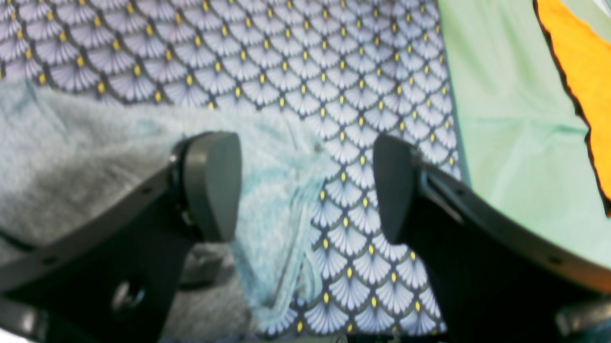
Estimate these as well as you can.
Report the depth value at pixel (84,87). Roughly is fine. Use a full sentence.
The camera depth at pixel (84,87) is 7 inches.

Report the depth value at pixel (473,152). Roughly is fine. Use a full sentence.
The camera depth at pixel (473,152) is 11 inches.

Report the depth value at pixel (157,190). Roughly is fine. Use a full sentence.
The camera depth at pixel (157,190) is 3 inches.

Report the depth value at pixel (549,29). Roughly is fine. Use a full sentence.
The camera depth at pixel (549,29) is 16 inches.

